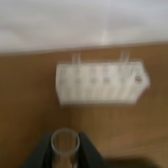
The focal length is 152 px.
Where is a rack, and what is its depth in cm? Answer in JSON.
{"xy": [100, 84], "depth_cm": 31.5}
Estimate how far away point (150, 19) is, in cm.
39.4
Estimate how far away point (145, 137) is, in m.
0.321
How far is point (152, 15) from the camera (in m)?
0.386
